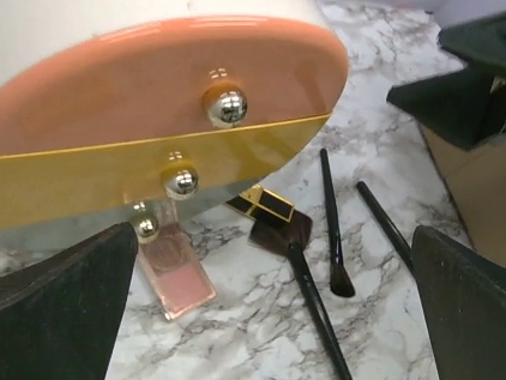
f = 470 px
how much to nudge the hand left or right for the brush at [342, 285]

0.056 m to the right.

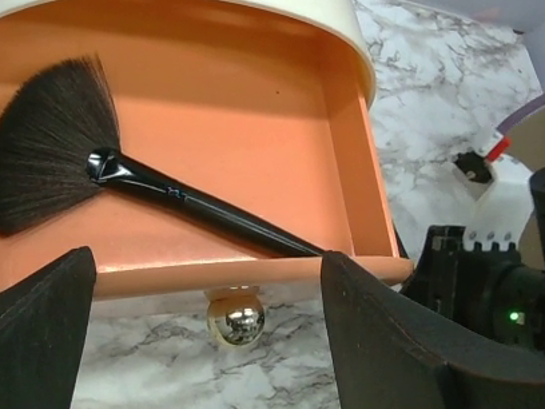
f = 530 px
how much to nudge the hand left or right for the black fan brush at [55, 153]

0.064 m to the left.

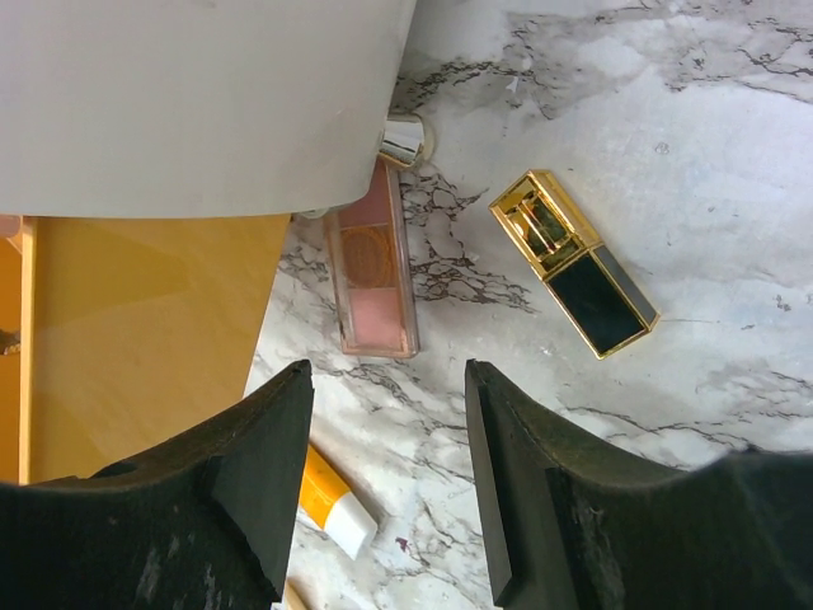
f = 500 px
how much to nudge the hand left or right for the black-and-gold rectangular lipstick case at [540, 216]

0.056 m to the right.

